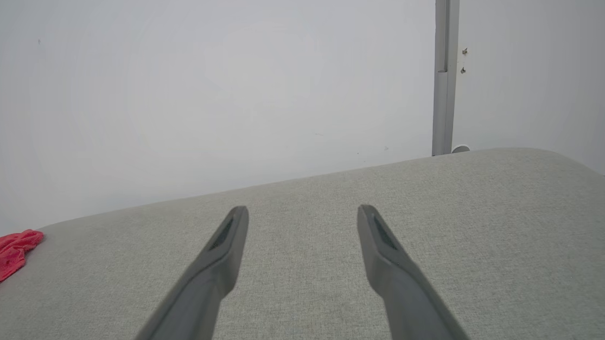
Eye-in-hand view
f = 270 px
distance from camera to the post at <445, 65>? Approximately 58.4 cm.
Which has the larger depth value, pixel <125, 93> or pixel <477, 197>? Pixel <125, 93>.
Estimate how far pixel <21, 30> lies from the post at <445, 65> in the physical scene. Approximately 86.1 cm.
Would you say pixel <21, 30> lies more than 30 cm from where the camera is? (yes/no) Yes.
From where this photo was taken, how far away is pixel <397, 129>? Approximately 58.9 cm.
Tell me how far it is between pixel <477, 197> and pixel <184, 151>. Approximately 55.9 cm.
Please report the distance between the lens and pixel <51, 129>. Approximately 56.8 cm.
